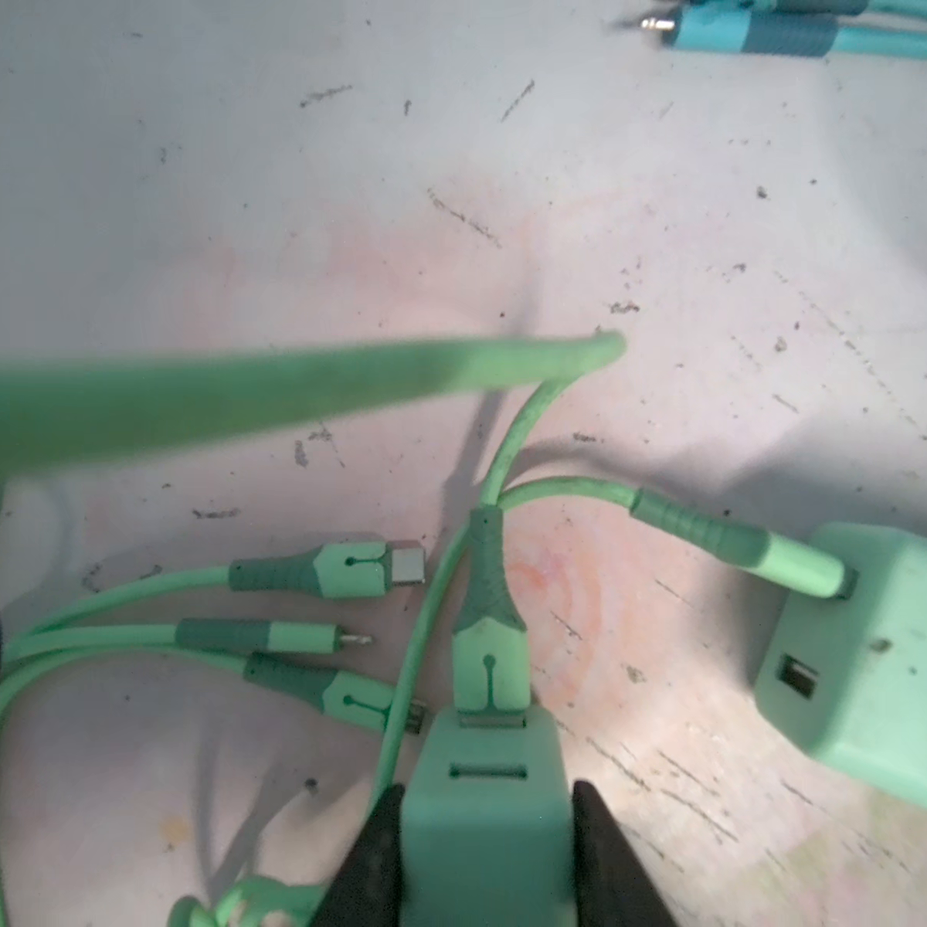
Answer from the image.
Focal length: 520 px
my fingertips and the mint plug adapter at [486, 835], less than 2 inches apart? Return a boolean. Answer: True
